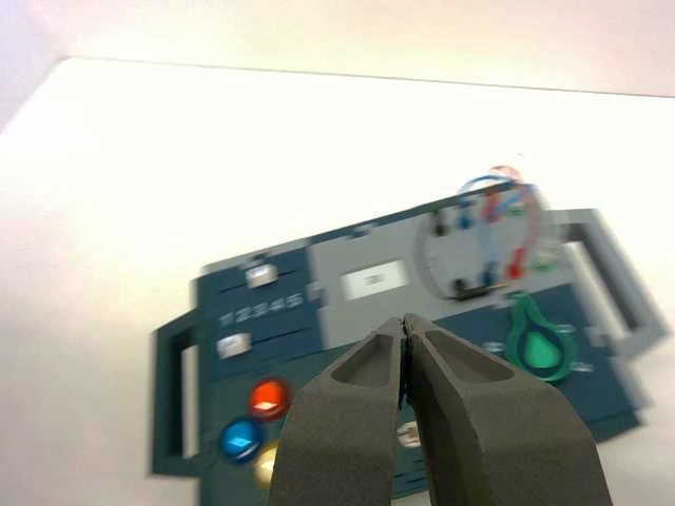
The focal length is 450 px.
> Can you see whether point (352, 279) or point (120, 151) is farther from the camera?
point (120, 151)
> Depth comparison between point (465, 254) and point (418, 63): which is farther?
point (418, 63)
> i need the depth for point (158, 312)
51.4 centimetres
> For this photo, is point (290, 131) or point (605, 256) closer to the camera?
point (605, 256)
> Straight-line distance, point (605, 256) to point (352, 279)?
20.4 centimetres
